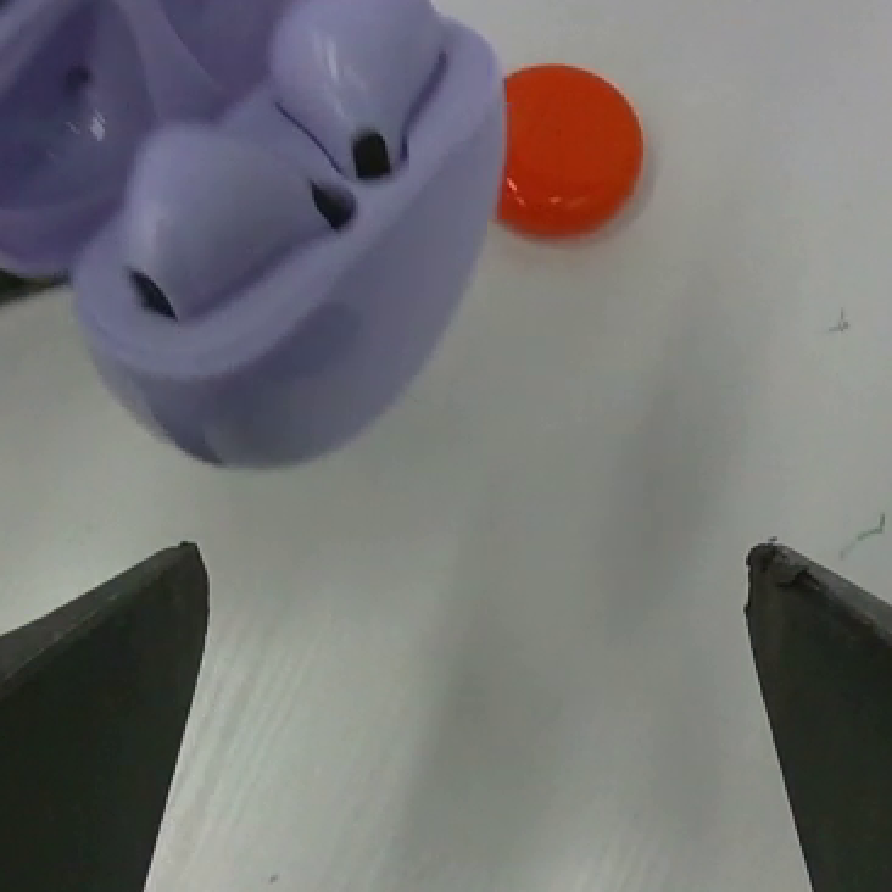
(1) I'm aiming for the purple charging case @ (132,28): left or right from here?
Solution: left
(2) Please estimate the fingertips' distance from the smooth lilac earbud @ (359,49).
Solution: about 0.088 m
